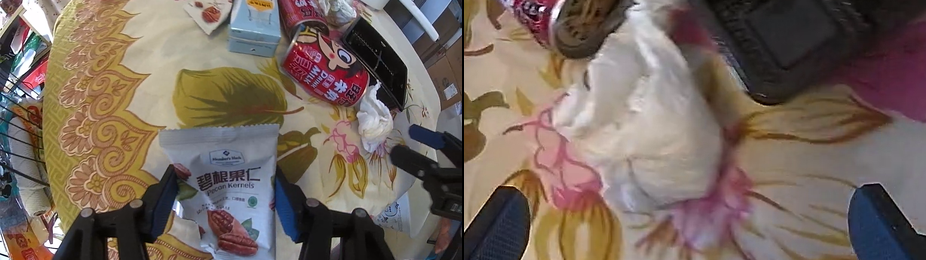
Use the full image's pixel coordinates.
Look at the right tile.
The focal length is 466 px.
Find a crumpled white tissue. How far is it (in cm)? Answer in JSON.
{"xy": [651, 117], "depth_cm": 13.4}
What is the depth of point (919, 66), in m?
0.15
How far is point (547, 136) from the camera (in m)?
0.18
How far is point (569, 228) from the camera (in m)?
0.16
